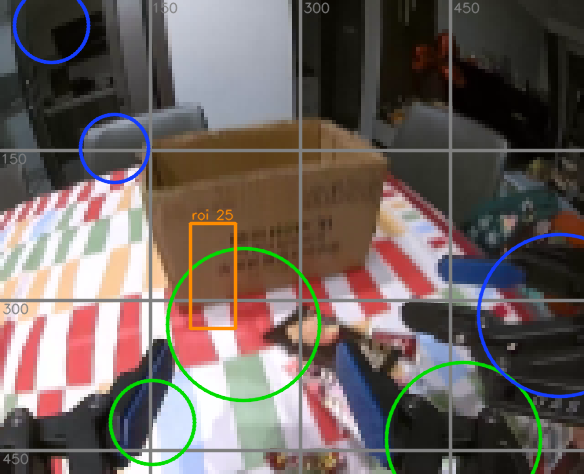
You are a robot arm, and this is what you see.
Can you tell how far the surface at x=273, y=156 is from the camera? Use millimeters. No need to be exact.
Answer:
388
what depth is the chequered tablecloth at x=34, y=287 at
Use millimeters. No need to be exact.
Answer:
315
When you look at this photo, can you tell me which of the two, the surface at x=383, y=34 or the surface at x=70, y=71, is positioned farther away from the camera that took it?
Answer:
surface at x=70, y=71
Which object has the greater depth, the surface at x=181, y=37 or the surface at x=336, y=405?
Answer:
surface at x=181, y=37
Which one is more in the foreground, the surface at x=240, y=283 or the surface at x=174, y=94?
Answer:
surface at x=240, y=283
